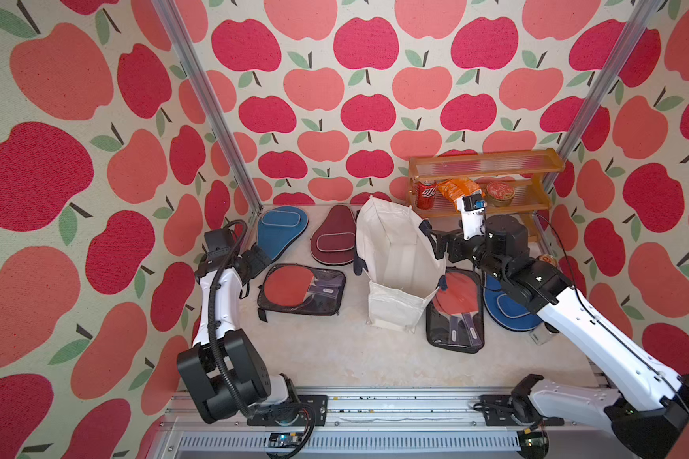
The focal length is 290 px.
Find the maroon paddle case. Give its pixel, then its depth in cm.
(334, 236), 106.7 cm
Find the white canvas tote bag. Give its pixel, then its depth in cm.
(391, 253), 106.3 cm
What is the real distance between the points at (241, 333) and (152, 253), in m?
0.439
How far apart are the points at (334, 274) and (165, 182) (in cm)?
54.5
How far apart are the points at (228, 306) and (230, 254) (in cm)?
15.6
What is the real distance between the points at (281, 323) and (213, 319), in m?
0.476
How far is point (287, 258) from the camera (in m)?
1.062
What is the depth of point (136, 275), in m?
0.650
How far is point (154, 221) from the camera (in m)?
0.700
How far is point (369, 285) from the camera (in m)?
0.713
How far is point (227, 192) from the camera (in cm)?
106.1
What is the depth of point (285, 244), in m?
1.065
